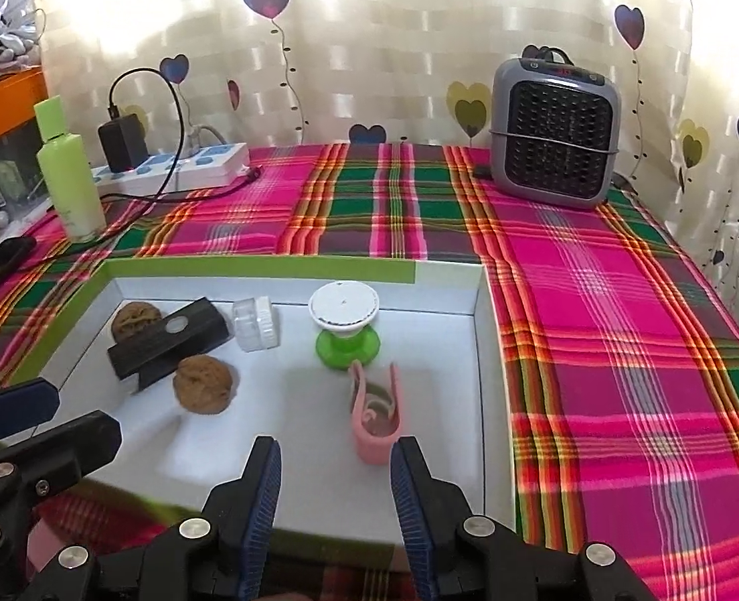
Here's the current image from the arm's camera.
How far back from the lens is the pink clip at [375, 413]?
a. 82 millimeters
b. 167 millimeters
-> b.
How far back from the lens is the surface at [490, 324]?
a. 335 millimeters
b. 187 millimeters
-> b.
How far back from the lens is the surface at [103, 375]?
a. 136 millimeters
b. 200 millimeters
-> b.
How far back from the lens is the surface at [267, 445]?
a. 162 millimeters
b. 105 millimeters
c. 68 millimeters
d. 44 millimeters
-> b.
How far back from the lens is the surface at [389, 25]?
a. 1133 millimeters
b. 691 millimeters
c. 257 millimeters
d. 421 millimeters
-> d.
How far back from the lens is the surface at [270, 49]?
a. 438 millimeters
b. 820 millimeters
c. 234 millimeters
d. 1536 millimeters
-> a.
